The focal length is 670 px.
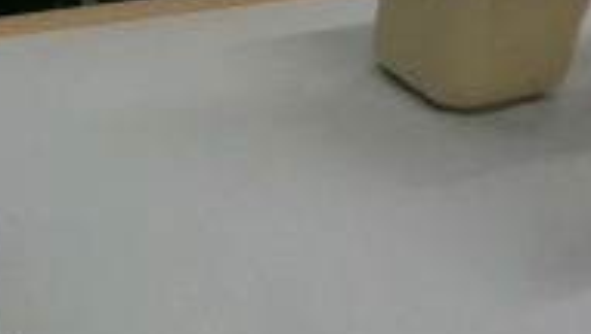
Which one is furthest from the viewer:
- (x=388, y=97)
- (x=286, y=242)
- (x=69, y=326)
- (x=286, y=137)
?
(x=388, y=97)

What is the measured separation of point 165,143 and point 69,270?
0.302 ft

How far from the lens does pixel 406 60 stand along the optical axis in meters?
0.348

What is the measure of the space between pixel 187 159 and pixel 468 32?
5.46 inches

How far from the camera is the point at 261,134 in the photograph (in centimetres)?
31.7

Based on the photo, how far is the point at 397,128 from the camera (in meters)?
0.326

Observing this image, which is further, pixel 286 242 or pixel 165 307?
pixel 286 242

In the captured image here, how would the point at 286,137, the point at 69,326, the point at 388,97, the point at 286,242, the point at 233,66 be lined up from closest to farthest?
the point at 69,326 → the point at 286,242 → the point at 286,137 → the point at 388,97 → the point at 233,66

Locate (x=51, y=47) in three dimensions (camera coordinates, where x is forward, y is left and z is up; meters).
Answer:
(0.399, 0.145, 0.070)

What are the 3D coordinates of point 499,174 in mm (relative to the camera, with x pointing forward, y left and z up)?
(293, -87, -4)

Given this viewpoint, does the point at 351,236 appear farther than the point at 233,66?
No

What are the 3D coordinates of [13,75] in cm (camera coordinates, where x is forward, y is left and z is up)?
(36.4, 15.4, 4.9)

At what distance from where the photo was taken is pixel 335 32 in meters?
0.431

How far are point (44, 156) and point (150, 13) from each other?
240 millimetres

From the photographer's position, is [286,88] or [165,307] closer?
[165,307]

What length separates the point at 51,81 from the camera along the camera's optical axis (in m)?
0.360

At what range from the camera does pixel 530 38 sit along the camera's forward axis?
1.069 feet

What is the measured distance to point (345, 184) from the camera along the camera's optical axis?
0.929ft

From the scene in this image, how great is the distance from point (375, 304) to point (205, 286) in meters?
0.058

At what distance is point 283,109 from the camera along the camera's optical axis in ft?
1.114

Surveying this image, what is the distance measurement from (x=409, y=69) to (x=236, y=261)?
0.158m

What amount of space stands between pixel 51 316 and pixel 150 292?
0.108ft

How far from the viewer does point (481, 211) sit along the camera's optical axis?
0.882 feet
